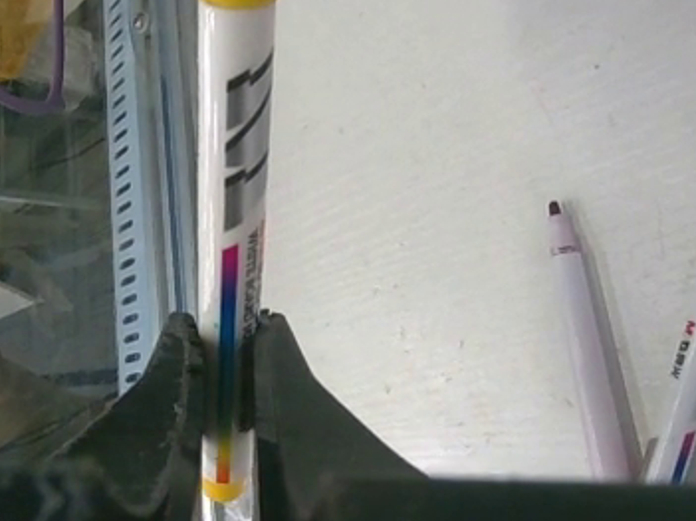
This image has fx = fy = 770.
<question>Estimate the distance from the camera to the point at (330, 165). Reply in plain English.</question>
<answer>313 millimeters, roughly.</answer>
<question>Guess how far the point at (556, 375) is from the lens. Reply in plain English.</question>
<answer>Somewhere near 240 millimeters.</answer>
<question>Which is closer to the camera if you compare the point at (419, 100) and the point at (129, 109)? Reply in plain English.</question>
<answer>The point at (419, 100) is closer.</answer>
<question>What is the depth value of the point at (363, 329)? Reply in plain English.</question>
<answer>Around 294 millimeters.</answer>
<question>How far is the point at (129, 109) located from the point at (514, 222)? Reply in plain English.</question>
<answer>That's roughly 266 millimeters.</answer>
